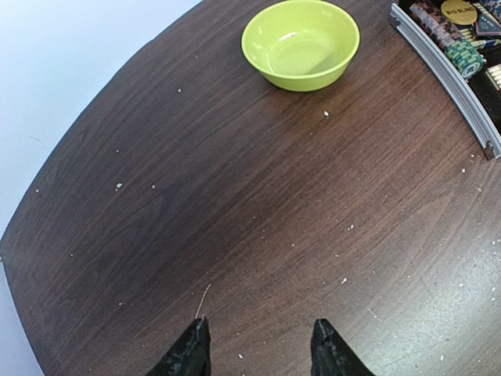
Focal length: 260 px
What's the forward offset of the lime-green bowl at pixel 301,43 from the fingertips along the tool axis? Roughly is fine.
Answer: 0.24 meters
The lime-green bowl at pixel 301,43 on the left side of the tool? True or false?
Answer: false
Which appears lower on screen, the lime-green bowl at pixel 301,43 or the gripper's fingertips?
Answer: the gripper's fingertips
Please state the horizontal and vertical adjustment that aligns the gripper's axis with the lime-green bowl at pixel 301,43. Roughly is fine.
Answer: 0.05 meters right, 0.14 meters up
